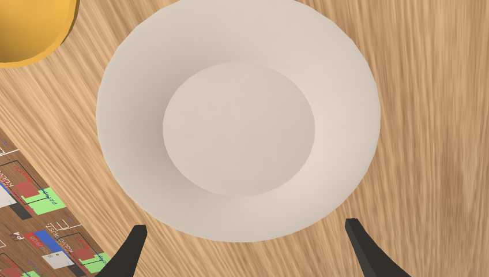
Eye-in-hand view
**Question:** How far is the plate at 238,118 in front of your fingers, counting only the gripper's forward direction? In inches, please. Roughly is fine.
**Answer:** ~4in

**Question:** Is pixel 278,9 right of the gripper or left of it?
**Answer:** Right

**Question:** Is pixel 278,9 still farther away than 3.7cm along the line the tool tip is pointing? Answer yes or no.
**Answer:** Yes

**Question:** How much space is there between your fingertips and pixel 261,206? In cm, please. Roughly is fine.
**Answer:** ~11cm

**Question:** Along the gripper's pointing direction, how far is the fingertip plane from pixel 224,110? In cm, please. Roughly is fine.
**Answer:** ~9cm

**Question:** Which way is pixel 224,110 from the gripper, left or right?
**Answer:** Left

